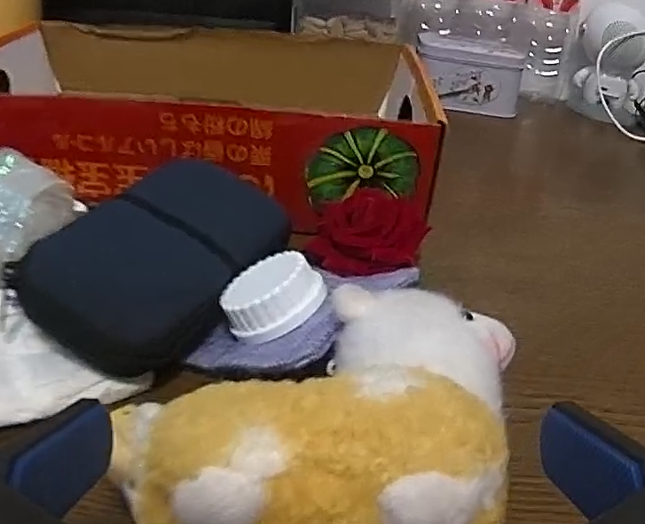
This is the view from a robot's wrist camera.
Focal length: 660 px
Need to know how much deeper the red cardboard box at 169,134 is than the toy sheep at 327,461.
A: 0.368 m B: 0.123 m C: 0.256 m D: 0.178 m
D
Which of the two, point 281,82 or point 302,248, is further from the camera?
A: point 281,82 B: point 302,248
A
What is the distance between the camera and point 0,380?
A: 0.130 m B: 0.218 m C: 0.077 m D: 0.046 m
B
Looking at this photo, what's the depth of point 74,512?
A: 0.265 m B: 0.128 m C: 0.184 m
C
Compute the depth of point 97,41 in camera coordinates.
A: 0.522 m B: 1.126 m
A
